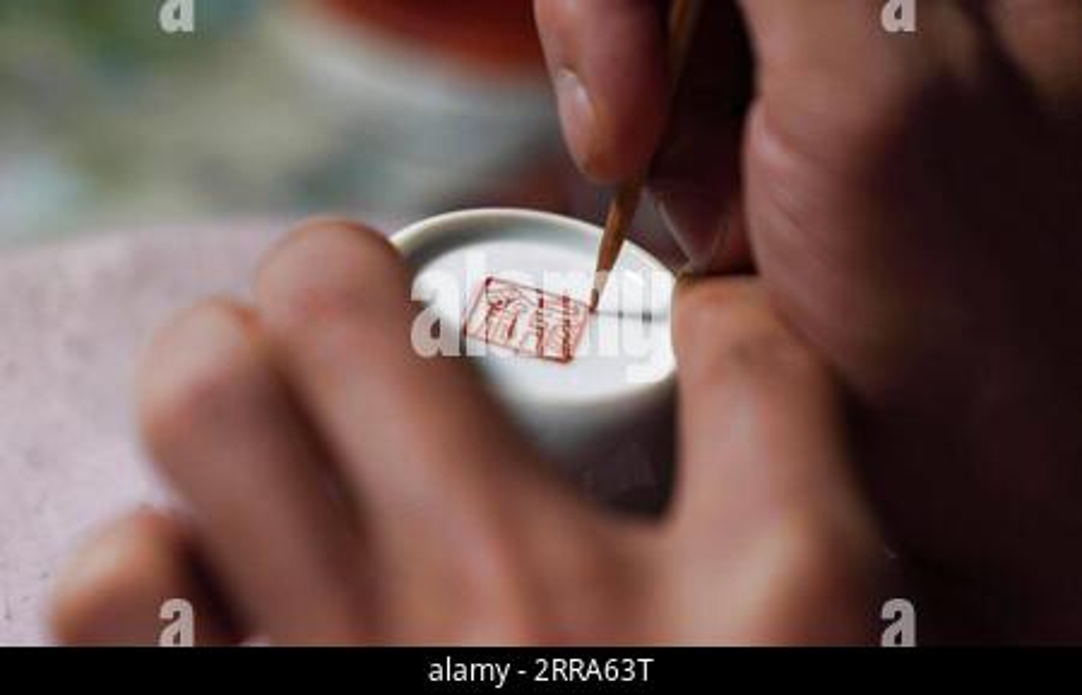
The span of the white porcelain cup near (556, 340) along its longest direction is 5.2 cm.
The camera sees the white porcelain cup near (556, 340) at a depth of 30.9 cm.
